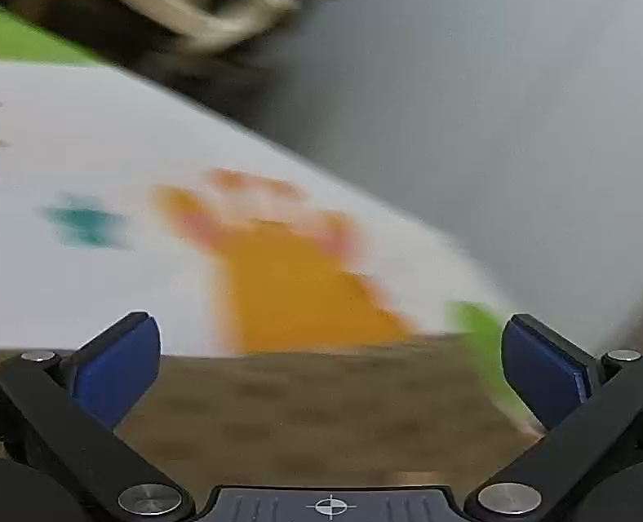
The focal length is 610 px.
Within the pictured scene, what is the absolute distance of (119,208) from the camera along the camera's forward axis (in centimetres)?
39.5

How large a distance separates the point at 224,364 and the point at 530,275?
31.45 inches

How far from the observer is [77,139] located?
0.405 m

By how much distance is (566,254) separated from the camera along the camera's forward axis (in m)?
0.950

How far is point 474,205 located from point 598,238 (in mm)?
266

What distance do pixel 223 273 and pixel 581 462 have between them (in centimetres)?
36.0

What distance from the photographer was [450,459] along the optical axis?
35.6 cm

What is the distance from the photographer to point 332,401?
33.6 centimetres

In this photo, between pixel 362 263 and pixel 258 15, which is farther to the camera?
pixel 258 15

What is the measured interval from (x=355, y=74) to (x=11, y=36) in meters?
1.070

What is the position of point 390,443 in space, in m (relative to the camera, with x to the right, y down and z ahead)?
(0.038, 0.104, 0.339)

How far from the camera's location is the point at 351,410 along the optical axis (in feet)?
1.114

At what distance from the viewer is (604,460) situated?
0.072 meters

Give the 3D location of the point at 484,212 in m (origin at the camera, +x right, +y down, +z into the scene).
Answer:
(0.295, -0.084, 1.093)

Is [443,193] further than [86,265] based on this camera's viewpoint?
Yes

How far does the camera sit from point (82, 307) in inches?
12.74

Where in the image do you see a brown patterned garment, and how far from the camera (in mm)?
[312, 412], 322 mm

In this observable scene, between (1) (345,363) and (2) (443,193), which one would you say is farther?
(2) (443,193)
